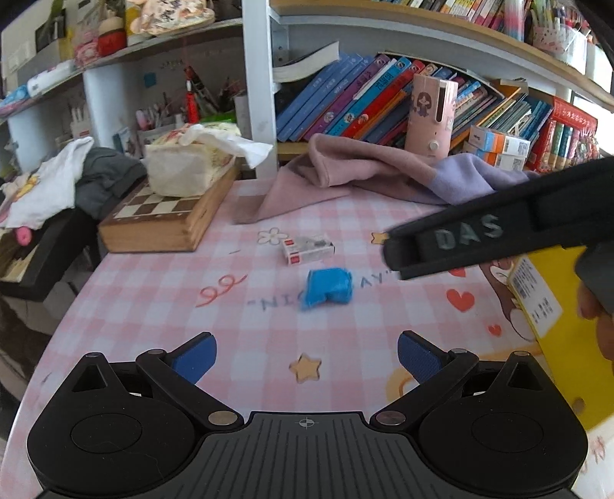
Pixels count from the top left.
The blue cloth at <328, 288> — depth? 26.4cm
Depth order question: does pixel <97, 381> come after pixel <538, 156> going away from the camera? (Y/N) N
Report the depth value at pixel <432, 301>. 27.3cm
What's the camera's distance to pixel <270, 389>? 20.7cm
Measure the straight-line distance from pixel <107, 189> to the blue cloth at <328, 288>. 45.5cm
